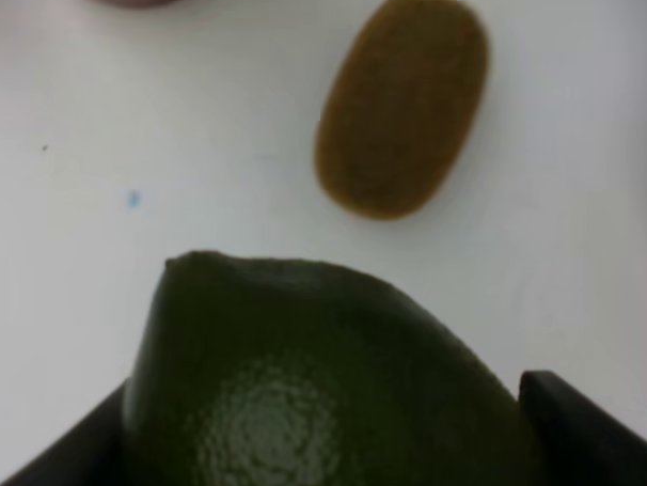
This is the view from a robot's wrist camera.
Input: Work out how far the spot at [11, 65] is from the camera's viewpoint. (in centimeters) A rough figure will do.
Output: Looks like 24 centimeters.
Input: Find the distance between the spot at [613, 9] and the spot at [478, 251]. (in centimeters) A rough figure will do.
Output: Straight line: 11 centimeters.
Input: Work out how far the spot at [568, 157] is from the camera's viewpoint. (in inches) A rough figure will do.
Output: Looks like 11 inches.
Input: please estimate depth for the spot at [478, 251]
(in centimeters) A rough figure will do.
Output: About 27 centimeters from the camera.
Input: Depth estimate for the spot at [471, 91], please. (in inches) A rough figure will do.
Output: The depth is 9 inches.
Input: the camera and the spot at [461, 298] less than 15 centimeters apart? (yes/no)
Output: No
